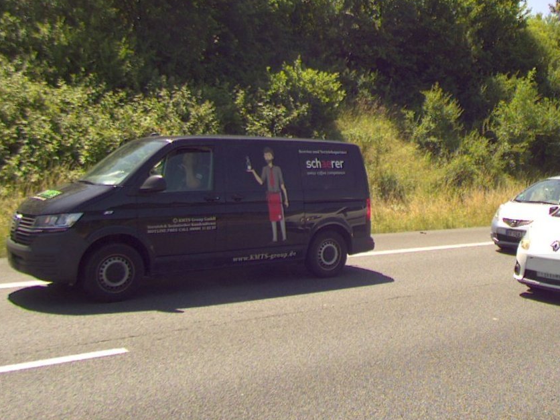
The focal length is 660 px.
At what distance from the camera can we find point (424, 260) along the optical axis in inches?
438

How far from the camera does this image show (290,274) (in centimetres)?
957

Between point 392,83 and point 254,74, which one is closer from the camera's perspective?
point 254,74

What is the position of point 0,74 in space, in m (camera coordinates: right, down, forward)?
(-7.58, -3.61, 19.40)

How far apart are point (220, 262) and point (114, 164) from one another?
6.87ft

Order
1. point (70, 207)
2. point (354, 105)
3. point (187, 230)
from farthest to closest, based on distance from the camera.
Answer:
point (354, 105) → point (187, 230) → point (70, 207)

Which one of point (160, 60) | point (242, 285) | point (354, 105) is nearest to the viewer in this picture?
point (242, 285)

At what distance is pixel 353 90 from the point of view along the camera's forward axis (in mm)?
29083

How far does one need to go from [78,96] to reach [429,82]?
1751cm

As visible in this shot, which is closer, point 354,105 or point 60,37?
point 60,37

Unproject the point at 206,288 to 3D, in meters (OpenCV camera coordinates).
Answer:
(-0.89, 0.94, 8.64)

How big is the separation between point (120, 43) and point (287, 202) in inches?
624

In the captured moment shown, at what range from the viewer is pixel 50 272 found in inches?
305

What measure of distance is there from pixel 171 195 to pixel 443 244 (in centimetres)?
700

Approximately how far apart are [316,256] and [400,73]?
23.8m

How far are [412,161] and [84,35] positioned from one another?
11.7 m

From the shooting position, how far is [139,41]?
76.4 feet

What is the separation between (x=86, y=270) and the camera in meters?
7.74

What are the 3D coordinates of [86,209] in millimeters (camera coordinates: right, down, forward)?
(-2093, -20, 7728)

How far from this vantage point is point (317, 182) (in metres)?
9.34

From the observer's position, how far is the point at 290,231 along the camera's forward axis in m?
9.12

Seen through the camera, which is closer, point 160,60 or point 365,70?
point 160,60

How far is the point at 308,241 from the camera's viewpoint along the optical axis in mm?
9265
